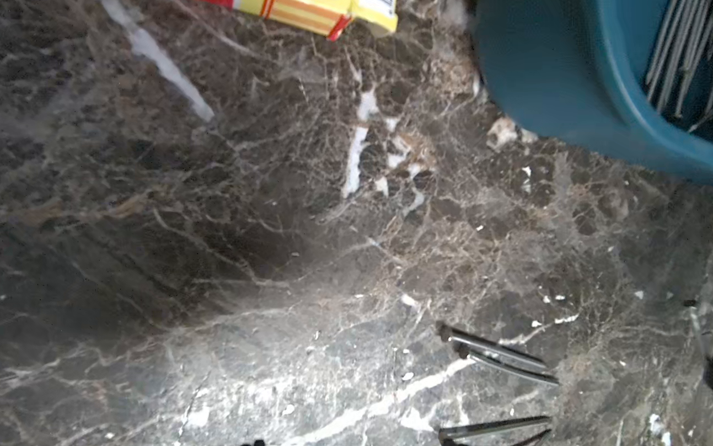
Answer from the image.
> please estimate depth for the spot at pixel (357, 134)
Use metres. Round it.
From the lens, the spot at pixel (357, 134) is about 0.15 m away.
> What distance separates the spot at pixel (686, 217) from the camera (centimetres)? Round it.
Looking through the camera, the spot at pixel (686, 217) is about 23 cm away.
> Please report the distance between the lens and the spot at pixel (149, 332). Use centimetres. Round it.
The spot at pixel (149, 332) has a depth from the camera of 12 cm.
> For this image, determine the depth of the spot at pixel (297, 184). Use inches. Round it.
The spot at pixel (297, 184) sits 5 in from the camera.
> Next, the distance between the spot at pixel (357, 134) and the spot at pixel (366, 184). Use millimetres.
From the spot at pixel (357, 134) to the spot at pixel (366, 184) it is 18 mm.
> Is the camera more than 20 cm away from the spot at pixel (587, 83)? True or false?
false
